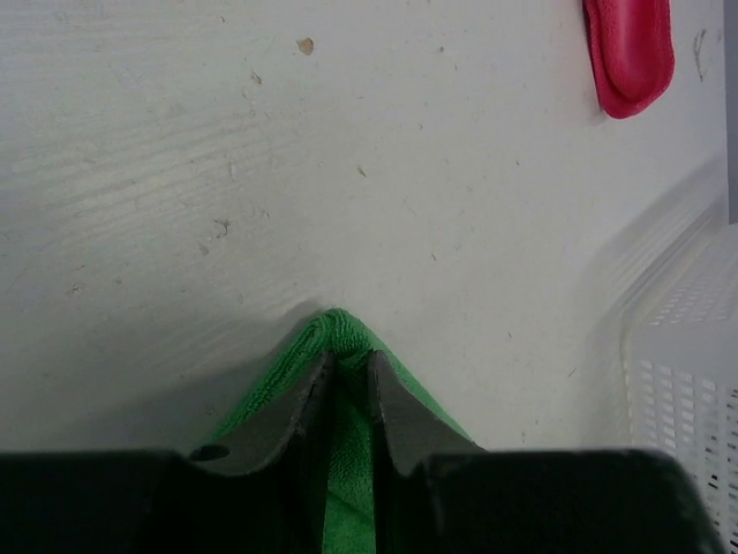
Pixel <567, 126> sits 27 cm from the camera.
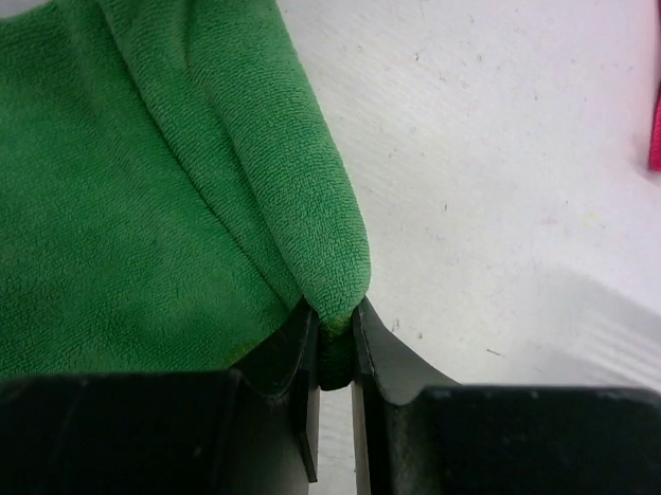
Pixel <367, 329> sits 11 cm from the camera.
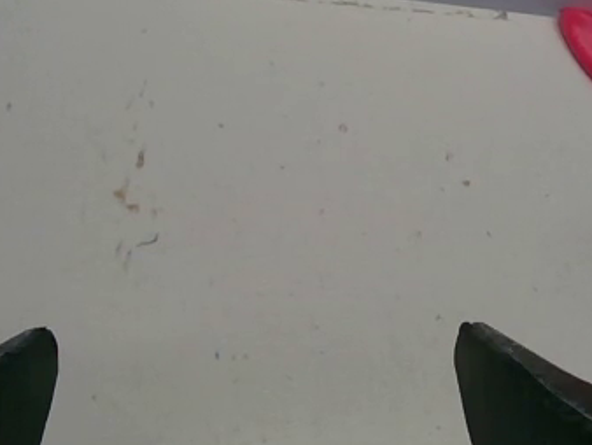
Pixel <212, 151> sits 51 cm from the camera.
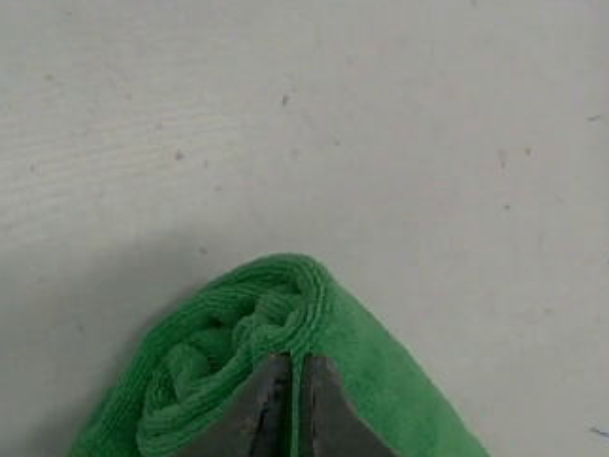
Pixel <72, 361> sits 22 cm from the camera.
